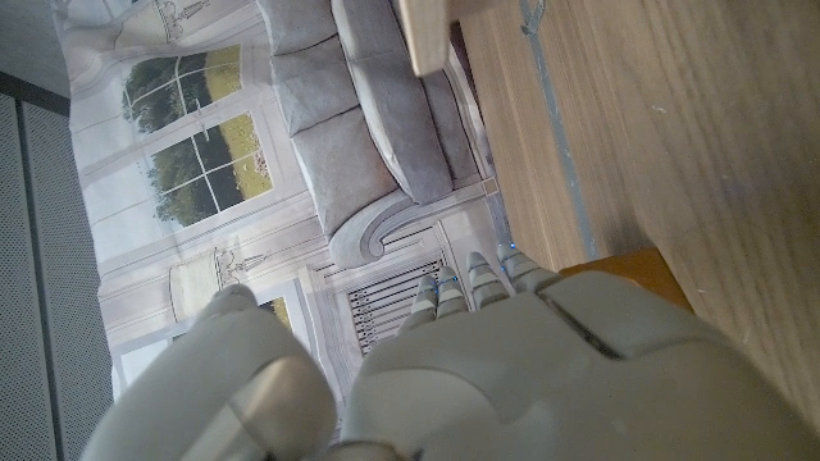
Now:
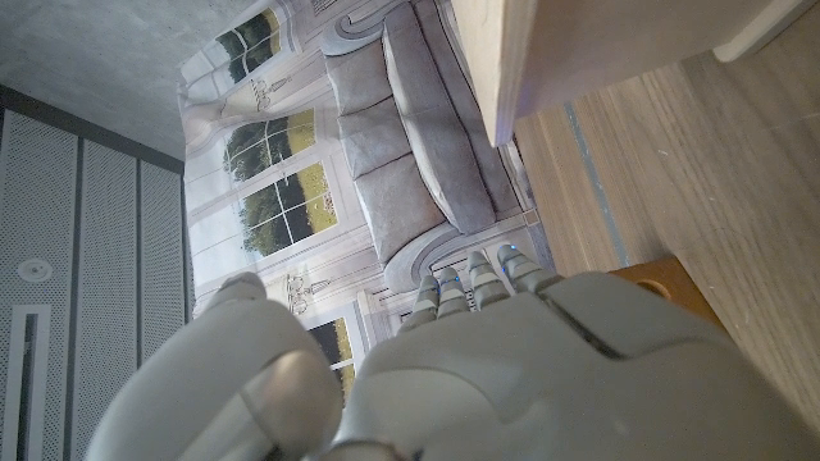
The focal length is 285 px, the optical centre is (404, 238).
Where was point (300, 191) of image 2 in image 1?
[225, 148]
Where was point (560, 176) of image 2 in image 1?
[522, 140]
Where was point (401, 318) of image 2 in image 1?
[349, 296]
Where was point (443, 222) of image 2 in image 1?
[396, 189]
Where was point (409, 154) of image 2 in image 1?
[356, 108]
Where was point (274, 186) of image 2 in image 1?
[191, 140]
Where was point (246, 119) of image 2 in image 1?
[150, 53]
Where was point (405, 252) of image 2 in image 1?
[353, 224]
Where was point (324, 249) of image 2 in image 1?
[258, 218]
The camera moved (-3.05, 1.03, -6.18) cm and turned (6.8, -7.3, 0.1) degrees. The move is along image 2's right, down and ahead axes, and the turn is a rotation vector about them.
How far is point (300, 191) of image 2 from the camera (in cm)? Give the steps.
Match in image 1: (225, 148)
Lens distortion: small
Corrected for the turn = (225, 148) rotated by (-6.8, 7.3, -0.1) degrees = (276, 189)
Parallax in x = 276 - 300 = -24 px
Pixels from centre = 276 - 404 = -128 px
Depth = (focal length × move right - pixels from centre × move ahead) / parallax = (285 × (-3.05) - (-128) × (-6.18)) / (-24) = (-869.25 - 791.04) / (-24) = -1660.29 / (-24) = 69.2 cm
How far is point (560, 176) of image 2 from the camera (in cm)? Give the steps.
Match in image 1: (522, 140)
Lens distortion: small
Corrected for the turn = (522, 140) rotated by (-6.8, 7.3, -0.1) degrees = (562, 171)
Parallax in y = 171 - 176 = -5 px, too small to triangulate
Depth by eye ≈ 39.4 cm
